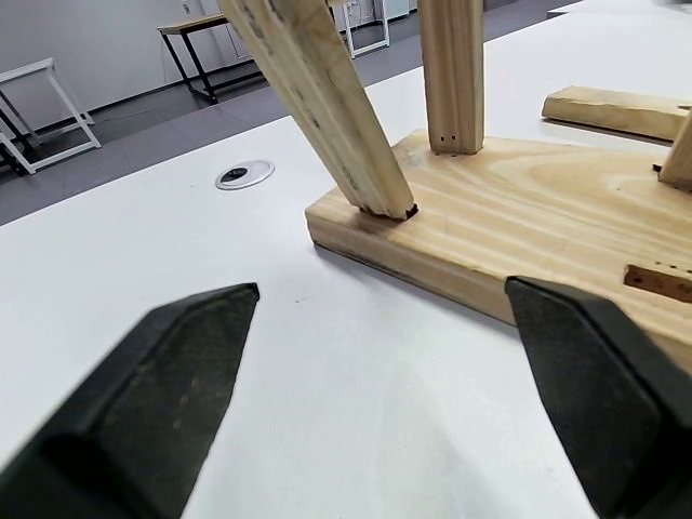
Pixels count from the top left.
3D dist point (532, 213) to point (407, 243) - 0.067 meters
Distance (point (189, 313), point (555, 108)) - 0.360 meters
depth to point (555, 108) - 0.303 meters
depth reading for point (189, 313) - 0.066 meters
